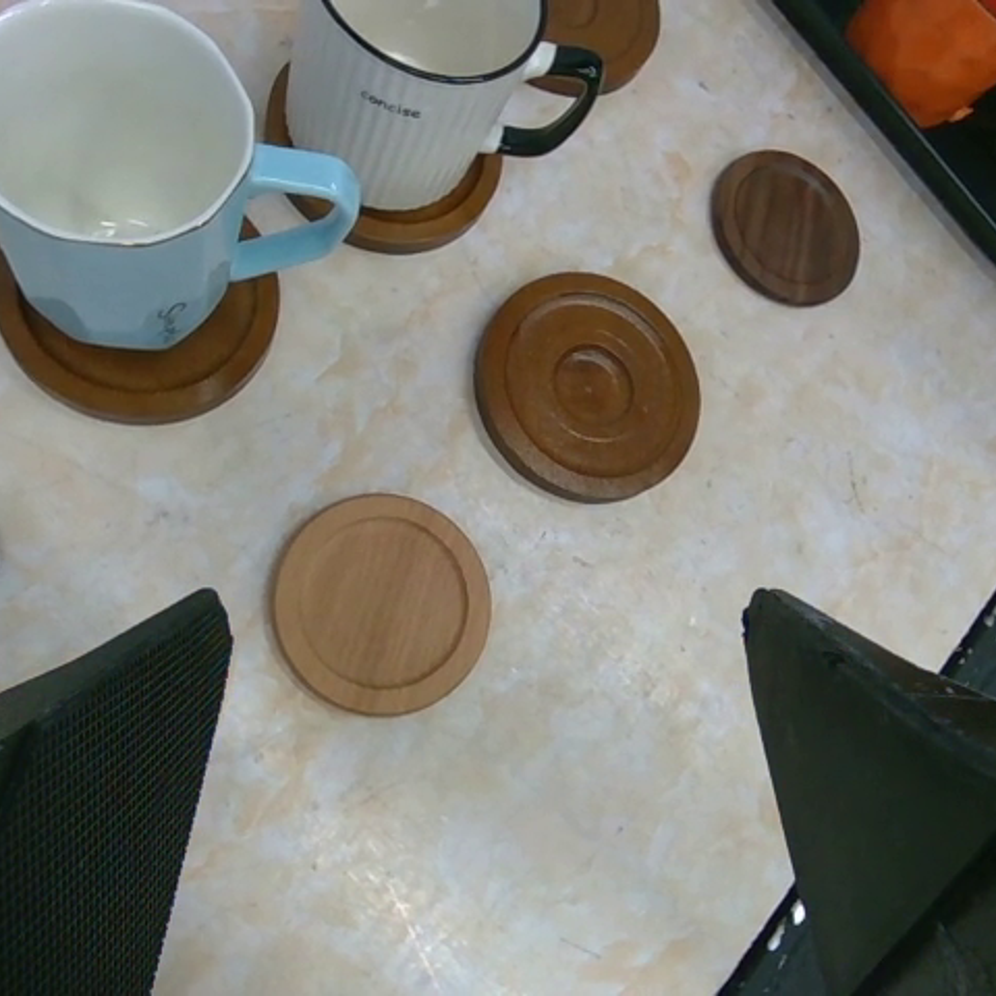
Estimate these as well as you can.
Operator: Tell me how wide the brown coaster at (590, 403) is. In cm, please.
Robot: About 10.9 centimetres, judging by the image.
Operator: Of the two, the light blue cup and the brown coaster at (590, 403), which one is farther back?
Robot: The brown coaster is the farther one.
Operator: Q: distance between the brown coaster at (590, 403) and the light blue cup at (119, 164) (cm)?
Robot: Estimated: 21.7 centimetres.
